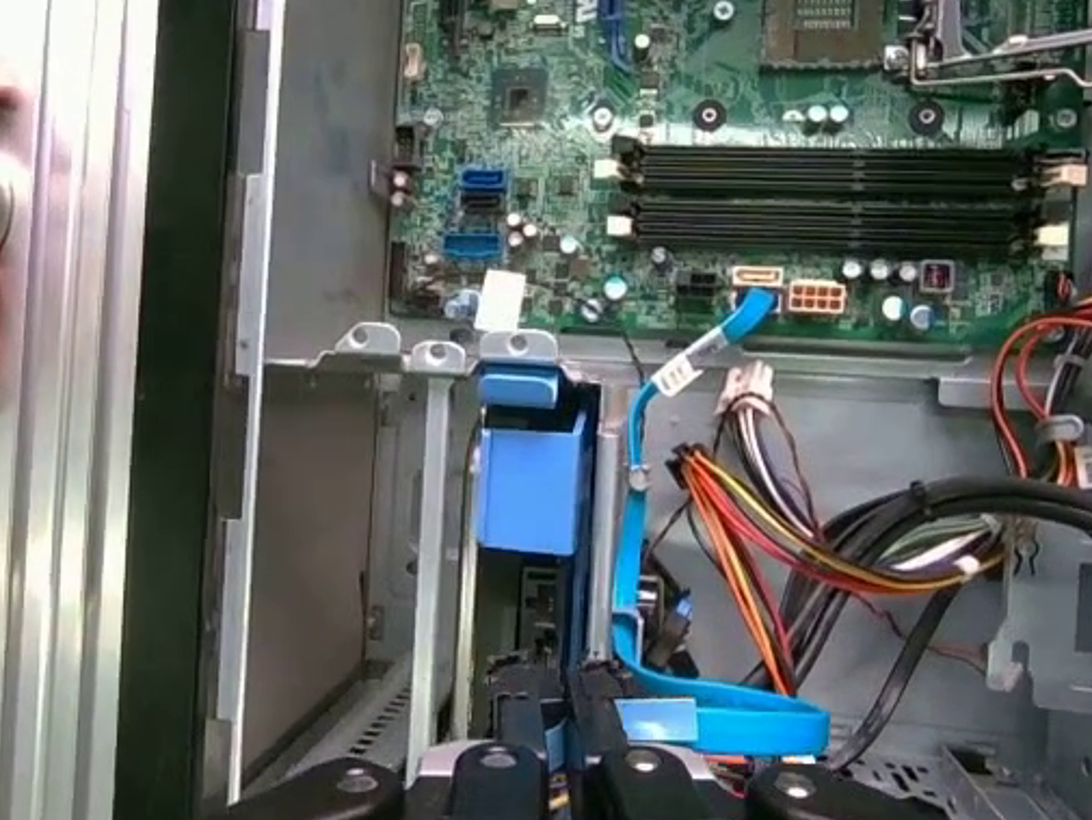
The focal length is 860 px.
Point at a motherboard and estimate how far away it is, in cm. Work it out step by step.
Location: (708, 74)
Endpoints: (400, 76), (1085, 101)
Span in the image = sqrt((1085 - 400)**2 + (101 - 76)**2) = 685 px
Real span ~ 24.7 cm
Distance from the camera = focal length * real span / span in the image = 860 * 24.7 / 685 = 31.0 cm
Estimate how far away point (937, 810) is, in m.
0.28
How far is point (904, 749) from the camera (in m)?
0.31
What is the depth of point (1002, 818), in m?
0.25
